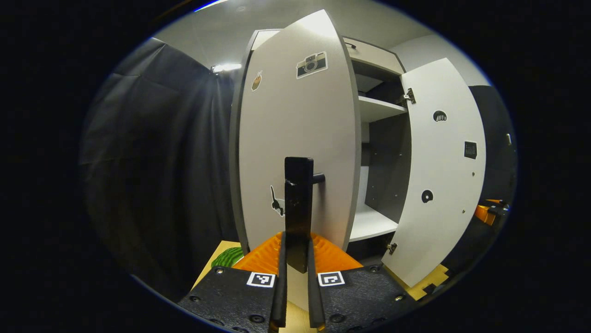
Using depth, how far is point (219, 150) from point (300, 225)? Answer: 105.6 centimeters
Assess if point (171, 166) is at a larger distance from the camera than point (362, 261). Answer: Yes
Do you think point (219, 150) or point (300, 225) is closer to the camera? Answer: Point (300, 225)
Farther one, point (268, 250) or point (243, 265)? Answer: Point (268, 250)
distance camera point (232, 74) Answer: 94.7 centimeters
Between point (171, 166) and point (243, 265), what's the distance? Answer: 76.3 centimeters
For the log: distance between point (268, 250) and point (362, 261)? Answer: 57.0 centimeters
